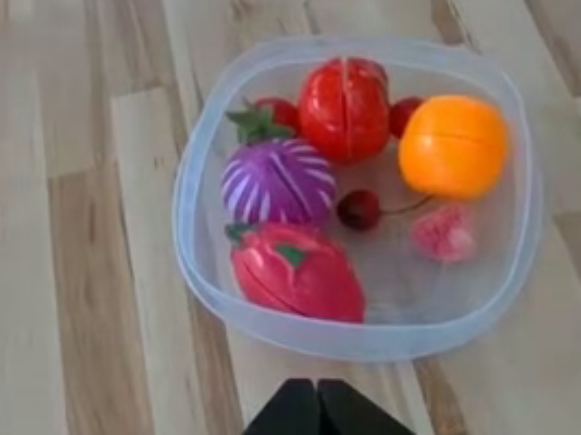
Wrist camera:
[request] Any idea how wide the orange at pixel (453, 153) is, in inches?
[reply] About 2.0in
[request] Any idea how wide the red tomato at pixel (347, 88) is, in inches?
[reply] About 1.8in
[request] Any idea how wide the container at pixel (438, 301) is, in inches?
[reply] About 7.9in
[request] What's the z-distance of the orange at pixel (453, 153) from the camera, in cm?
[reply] About 33.7cm
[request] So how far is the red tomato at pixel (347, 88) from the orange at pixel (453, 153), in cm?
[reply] About 6.4cm
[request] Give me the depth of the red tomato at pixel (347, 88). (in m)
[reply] About 0.355m
